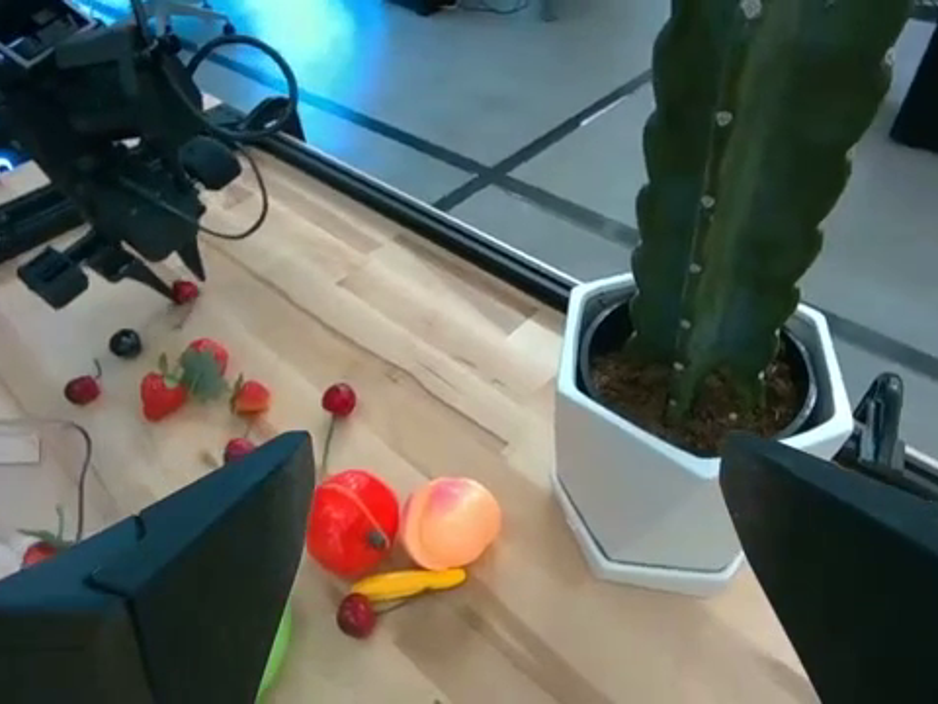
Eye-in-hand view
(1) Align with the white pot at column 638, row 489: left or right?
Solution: right
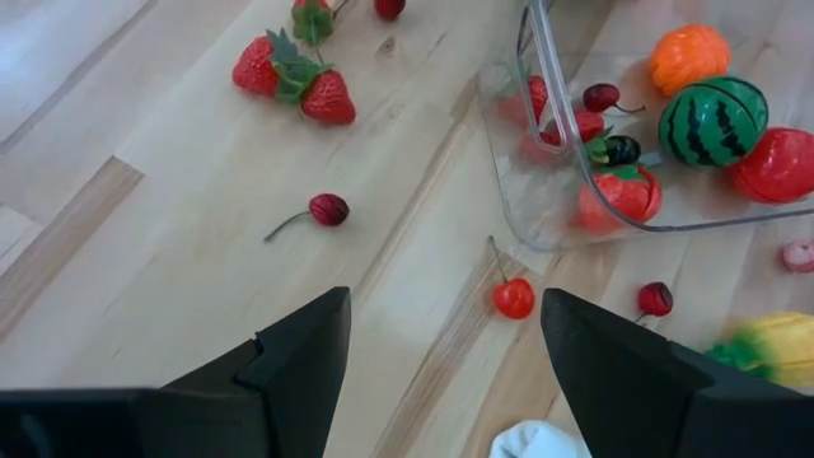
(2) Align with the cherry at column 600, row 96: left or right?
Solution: right
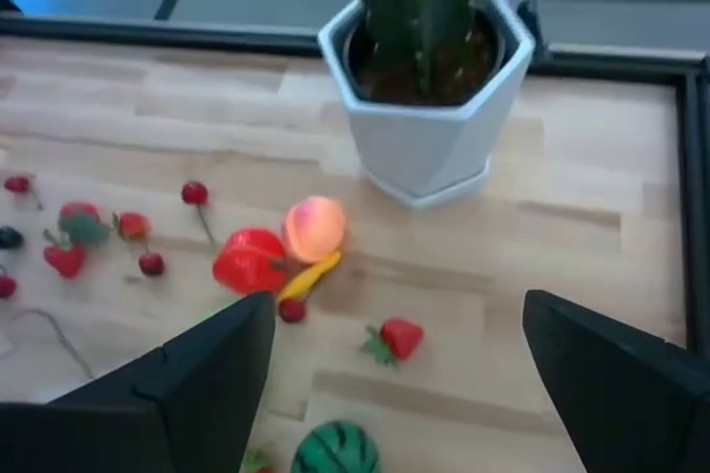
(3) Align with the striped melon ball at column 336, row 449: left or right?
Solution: left
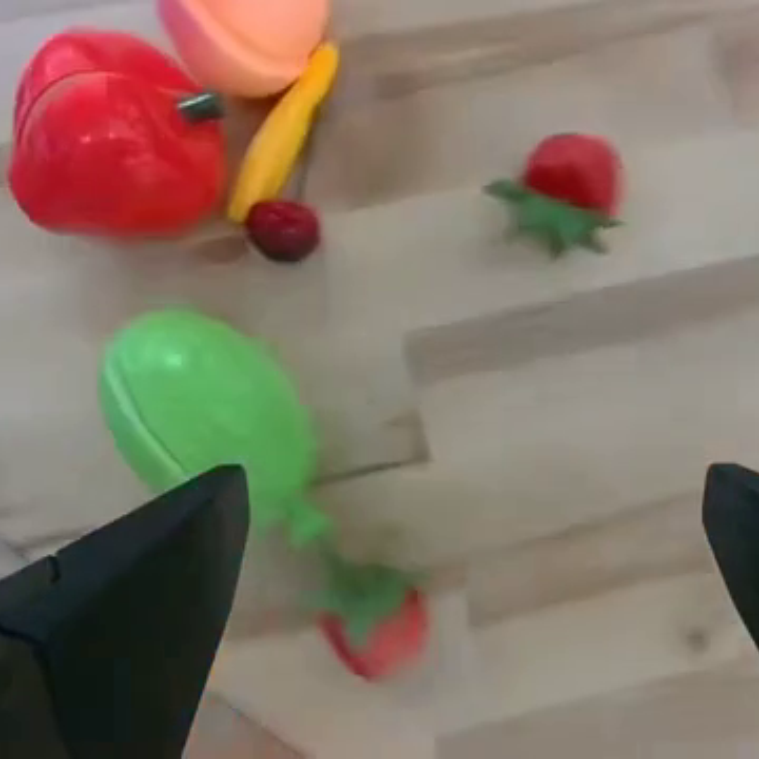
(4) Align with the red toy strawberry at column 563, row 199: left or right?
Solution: right
